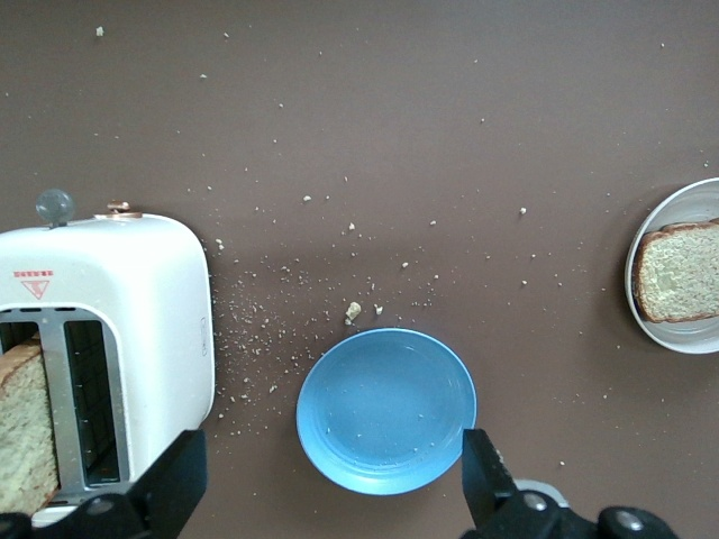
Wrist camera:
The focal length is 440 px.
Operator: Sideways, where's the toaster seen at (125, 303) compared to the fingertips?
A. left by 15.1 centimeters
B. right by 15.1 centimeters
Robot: A
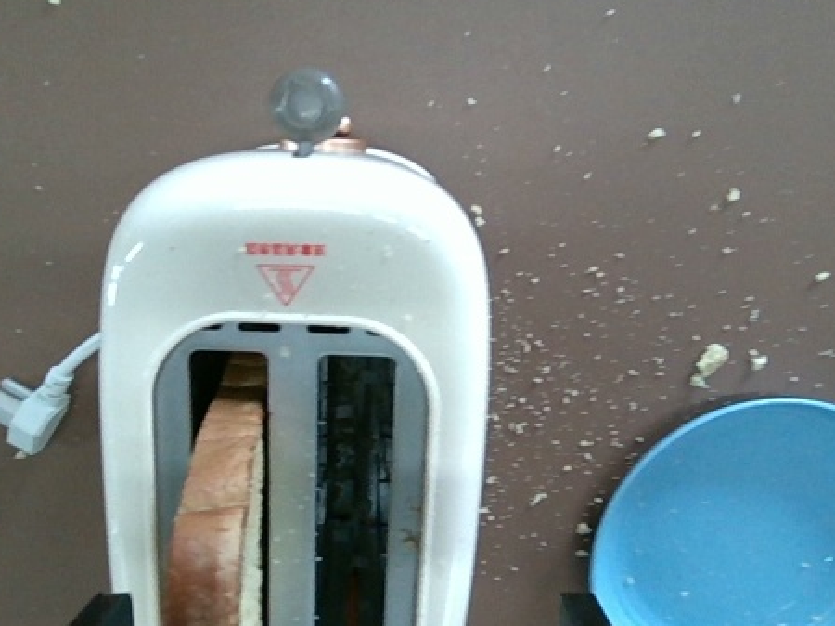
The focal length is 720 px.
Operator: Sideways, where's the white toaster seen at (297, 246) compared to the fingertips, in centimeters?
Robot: Left by 1.9 centimeters.
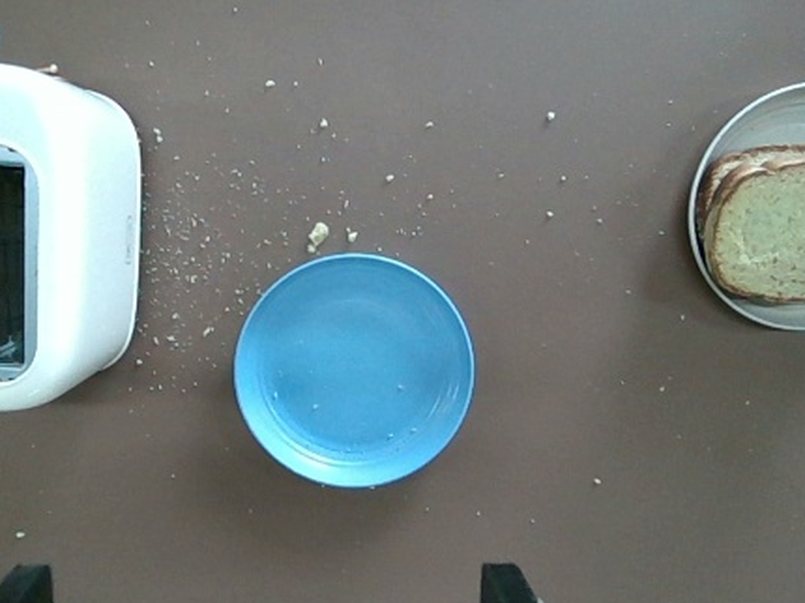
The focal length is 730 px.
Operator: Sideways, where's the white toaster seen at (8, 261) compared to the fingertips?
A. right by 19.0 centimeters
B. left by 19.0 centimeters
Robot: B
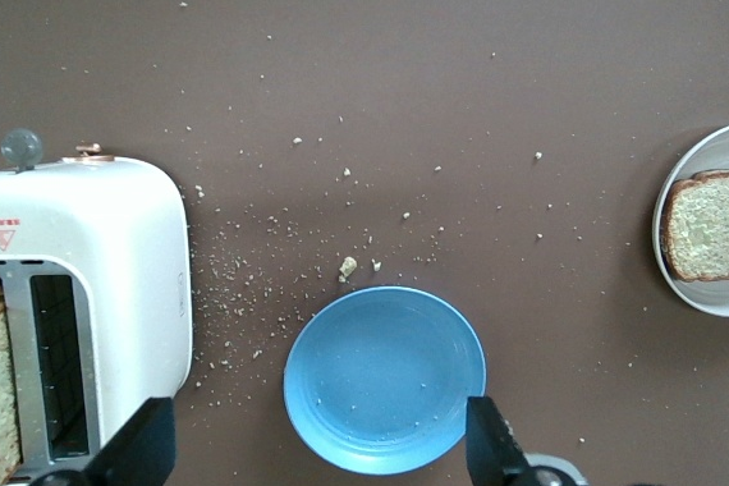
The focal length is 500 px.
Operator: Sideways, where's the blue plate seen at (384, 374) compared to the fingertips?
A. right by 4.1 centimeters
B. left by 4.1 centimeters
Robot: A
